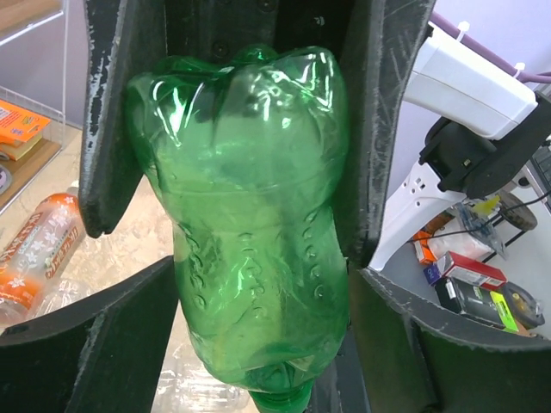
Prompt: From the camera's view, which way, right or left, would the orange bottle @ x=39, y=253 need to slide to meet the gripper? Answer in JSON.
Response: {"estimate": "right"}

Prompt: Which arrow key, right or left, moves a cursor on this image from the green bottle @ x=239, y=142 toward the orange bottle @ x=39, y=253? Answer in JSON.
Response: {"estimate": "left"}

